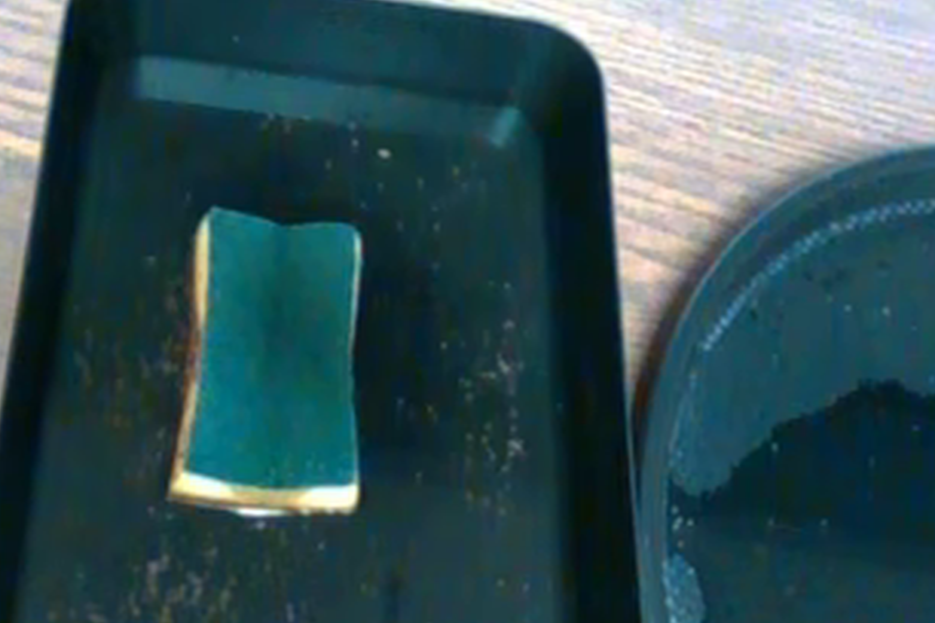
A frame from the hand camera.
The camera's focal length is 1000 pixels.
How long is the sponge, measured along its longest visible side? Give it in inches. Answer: 3.6 inches
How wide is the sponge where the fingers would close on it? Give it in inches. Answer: 1.9 inches
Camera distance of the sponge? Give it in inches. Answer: 11.5 inches
